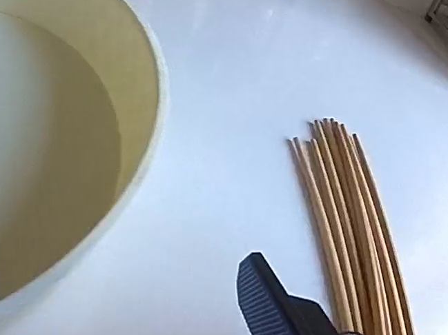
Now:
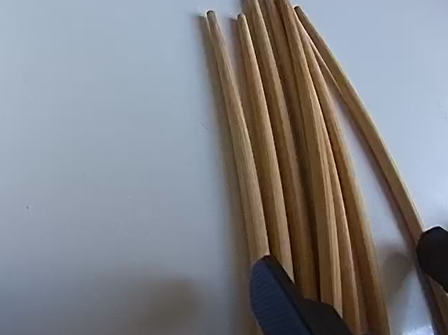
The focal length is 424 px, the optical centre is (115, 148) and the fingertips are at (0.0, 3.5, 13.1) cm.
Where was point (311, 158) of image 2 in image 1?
[363, 243]
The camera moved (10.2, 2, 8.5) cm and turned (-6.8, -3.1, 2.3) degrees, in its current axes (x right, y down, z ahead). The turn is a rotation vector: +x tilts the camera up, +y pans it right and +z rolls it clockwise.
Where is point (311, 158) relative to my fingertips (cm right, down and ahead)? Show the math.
Same point in image 1: (363, 243)
Lens distortion: too large to triangulate
Depth by eye ≈ 15.1 cm
Right of the camera ≈ 7.6 cm
Down from the camera ≈ 0.4 cm
Offset = (right, down, depth) − fingertips = (7.6, 0.4, 15.1) − (0.0, 3.5, 13.1) = (7.6, -3.1, 2.0) cm
Is that point where the fingertips would close? no
